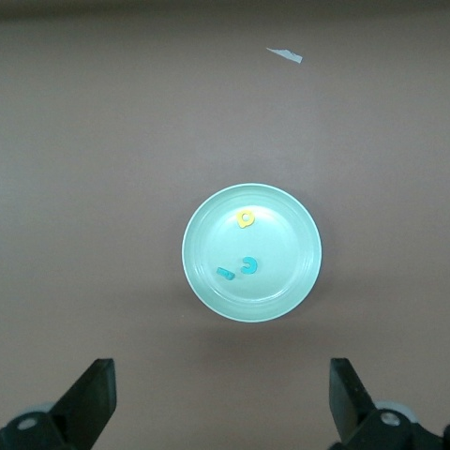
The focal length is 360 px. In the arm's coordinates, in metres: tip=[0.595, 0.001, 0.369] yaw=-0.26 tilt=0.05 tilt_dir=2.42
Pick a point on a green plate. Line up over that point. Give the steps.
Green plate: pixel (250, 250)
Where the gripper would land: (252, 255)
Error right in the picture ≈ -0.003 m
Error up in the picture ≈ 0.007 m
Picture right, in the arm's axes = (cos(yaw), sin(yaw)) = (cos(-0.26), sin(-0.26)) = (0.966, -0.257)
Picture up, in the arm's axes = (-sin(yaw), cos(yaw)) = (0.257, 0.966)
Move = error right × picture right + error up × picture up = -0.003 × (0.966, -0.257) + 0.007 × (0.257, 0.966) = (-0.001, 0.008) m
Target = tip + move = (0.595, 0.001) + (-0.001, 0.008) = (0.594, 0.009) m
Distance to move = √((-0.001)² + 0.008²) = 0.008 m
Lined up to begin with (within 0.02 m)? 0.008 < 0.02, so yes
